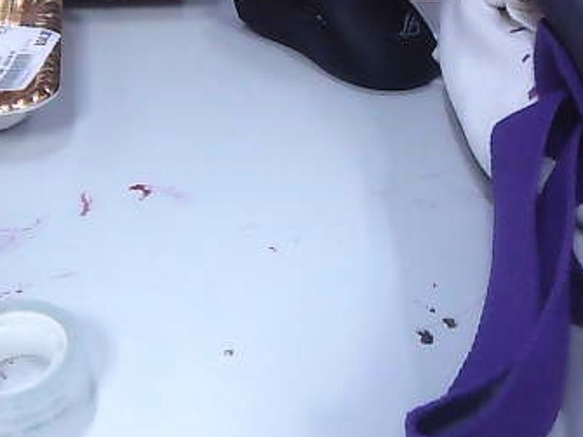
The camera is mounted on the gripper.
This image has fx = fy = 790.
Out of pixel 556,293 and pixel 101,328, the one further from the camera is pixel 101,328.
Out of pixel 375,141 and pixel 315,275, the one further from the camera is pixel 375,141.
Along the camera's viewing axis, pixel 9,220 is 13 in out.
